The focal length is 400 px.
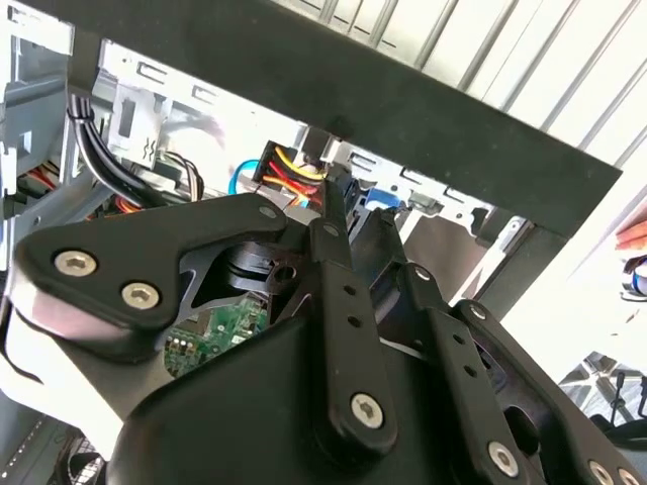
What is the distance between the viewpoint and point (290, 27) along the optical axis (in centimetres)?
14.4

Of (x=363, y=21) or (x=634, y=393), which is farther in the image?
(x=634, y=393)

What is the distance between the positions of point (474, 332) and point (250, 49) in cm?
12.5

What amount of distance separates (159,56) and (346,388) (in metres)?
0.142

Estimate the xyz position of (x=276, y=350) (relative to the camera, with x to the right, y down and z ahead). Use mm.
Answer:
(-9, 21, 75)

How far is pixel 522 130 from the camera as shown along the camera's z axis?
0.161m

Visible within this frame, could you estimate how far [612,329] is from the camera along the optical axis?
44.2 centimetres

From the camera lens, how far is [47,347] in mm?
67

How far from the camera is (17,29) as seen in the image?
0.150m

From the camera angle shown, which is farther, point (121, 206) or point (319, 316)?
point (121, 206)

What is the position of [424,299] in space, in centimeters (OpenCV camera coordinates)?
(2.9, 1.7, 11.3)

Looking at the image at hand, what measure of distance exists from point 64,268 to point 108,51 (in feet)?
0.404

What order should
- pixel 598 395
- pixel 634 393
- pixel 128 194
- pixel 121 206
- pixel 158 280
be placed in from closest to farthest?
1. pixel 158 280
2. pixel 128 194
3. pixel 121 206
4. pixel 634 393
5. pixel 598 395

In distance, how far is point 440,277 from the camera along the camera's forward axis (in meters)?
0.283

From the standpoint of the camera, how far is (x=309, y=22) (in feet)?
0.471

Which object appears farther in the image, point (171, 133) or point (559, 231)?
point (171, 133)

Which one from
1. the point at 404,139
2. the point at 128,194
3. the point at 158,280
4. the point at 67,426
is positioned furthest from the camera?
the point at 67,426

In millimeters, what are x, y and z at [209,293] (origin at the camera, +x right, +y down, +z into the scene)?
(-29, 14, 104)

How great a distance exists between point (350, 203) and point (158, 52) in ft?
0.351

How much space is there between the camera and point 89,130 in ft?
0.666

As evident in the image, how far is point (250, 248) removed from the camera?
0.104 metres

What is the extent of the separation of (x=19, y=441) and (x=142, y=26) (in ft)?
1.244

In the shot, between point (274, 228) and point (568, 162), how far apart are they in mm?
134
